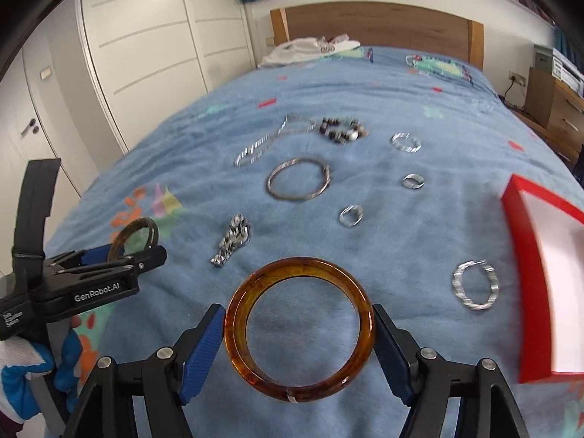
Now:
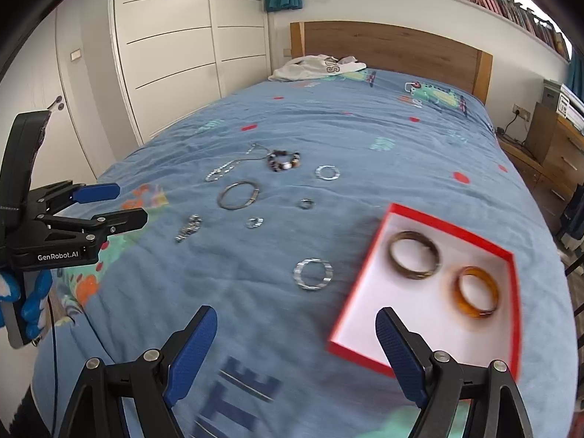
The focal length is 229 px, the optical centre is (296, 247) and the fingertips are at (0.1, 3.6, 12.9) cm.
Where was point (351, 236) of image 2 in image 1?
[488, 222]
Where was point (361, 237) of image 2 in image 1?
[498, 222]
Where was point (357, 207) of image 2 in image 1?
[469, 183]
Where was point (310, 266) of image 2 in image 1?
[468, 273]
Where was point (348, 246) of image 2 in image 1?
[492, 236]
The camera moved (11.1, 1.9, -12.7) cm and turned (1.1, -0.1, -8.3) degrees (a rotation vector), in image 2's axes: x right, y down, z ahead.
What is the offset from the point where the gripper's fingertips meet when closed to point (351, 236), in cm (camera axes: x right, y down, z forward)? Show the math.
Match in image 1: (488, 222)
Lens distortion: too large to triangulate
Estimated depth ≈ 28.5 cm
Right of the camera ≈ 7.1 cm
Down from the camera ≈ -1.3 cm
Offset = (right, down, depth) − fingertips = (7.1, -1.3, 28.5) − (0.1, 3.6, 12.9) = (7.0, -4.9, 15.6) cm
Between the fingers? no
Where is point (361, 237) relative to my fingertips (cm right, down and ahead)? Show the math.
Match in image 1: (498, 222)
Lens distortion: too large to triangulate
Estimated depth ≈ 28.1 cm
Right of the camera ≈ 8.3 cm
Down from the camera ≈ -1.2 cm
Offset = (right, down, depth) − fingertips = (8.3, -1.2, 28.1) − (0.1, 3.6, 12.9) = (8.2, -4.8, 15.2) cm
Between the fingers? no
